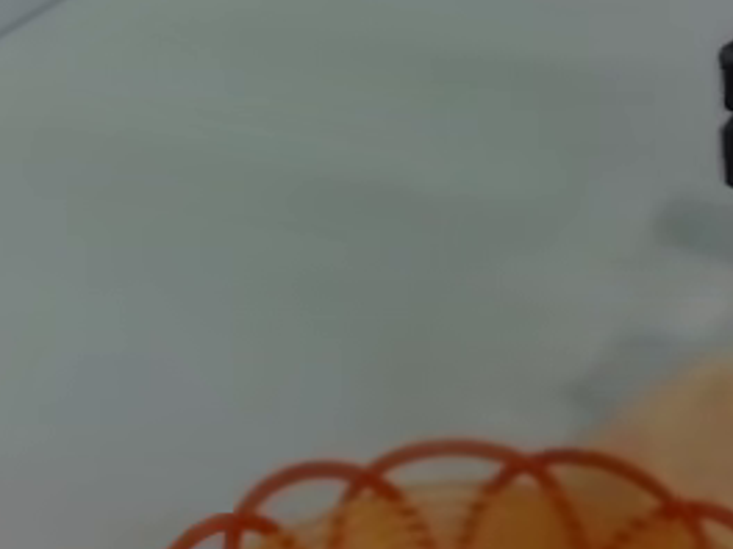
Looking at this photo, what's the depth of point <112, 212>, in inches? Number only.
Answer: 23.0
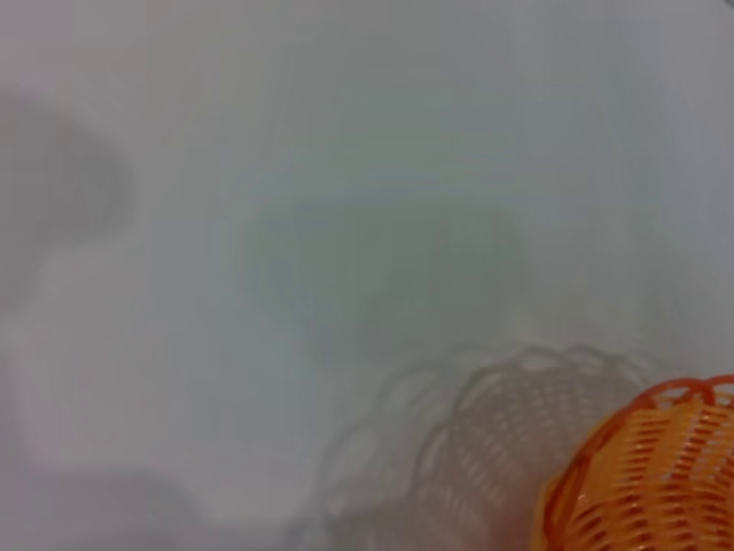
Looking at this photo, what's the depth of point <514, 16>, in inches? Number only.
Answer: 10.9
